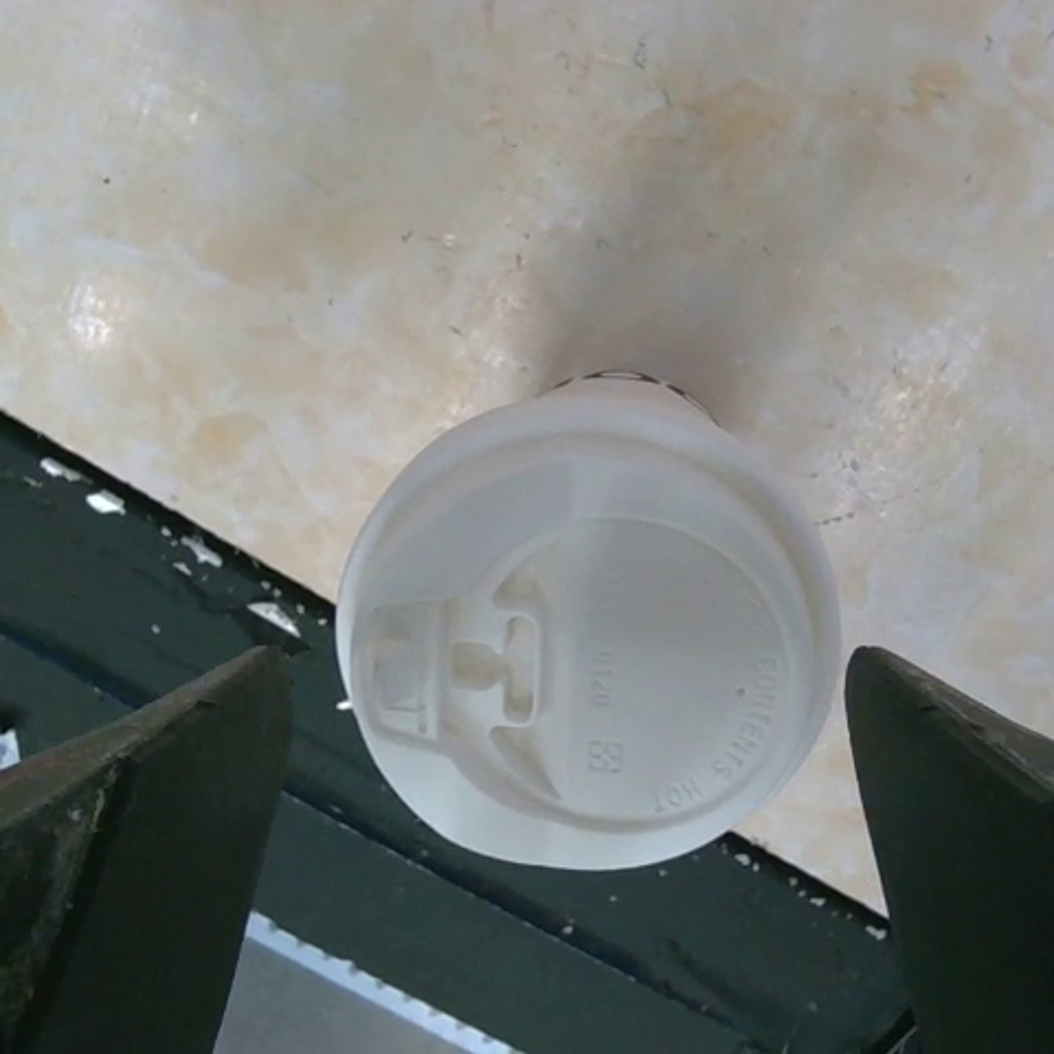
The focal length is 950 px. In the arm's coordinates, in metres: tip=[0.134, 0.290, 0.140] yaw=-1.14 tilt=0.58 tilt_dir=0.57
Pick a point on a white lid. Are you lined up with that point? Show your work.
White lid: at (589, 604)
Spot straight below the gripper: (574, 639)
Gap right in the image ≈ 0.002 m
Gap up in the image ≈ 0.006 m
Image right, in the arm's axes = (cos(yaw), sin(yaw)) = (cos(-1.14), sin(-1.14)) = (0.418, -0.909)
Image up, in the arm's axes = (-sin(yaw), cos(yaw)) = (0.909, 0.418)
Move = gap right × image right + gap up × image up = 0.002 × (0.418, -0.909) + 0.006 × (0.909, 0.418) = (0.006, 0.001) m
Target = tip + move = (0.134, 0.290) + (0.006, 0.001) = (0.140, 0.291) m
Length of the move = √(0.006² + 0.001²) = 0.006 m
Lined up (within 0.02 m)? 0.006 < 0.02, so yes
